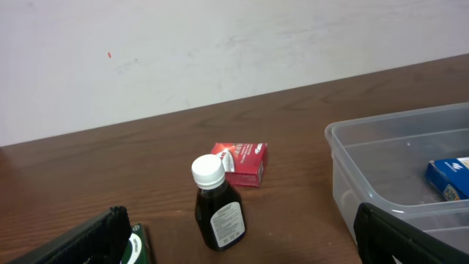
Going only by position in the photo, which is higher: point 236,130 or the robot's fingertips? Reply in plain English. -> In the photo, point 236,130 appears higher than the robot's fingertips.
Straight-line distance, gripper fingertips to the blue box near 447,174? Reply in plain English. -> 11.3 inches away.
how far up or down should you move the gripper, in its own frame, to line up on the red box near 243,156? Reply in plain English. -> Move the gripper 4.5 inches down.
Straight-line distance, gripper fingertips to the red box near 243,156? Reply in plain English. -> 10.0 inches away.
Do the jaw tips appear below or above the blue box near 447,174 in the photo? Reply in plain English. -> In the photo, the jaw tips are below the blue box near 447,174.
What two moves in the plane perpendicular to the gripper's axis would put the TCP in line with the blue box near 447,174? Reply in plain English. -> You'd move 9.2 inches right and 3.3 inches down.
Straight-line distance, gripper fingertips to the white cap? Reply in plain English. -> 5.0 inches away.
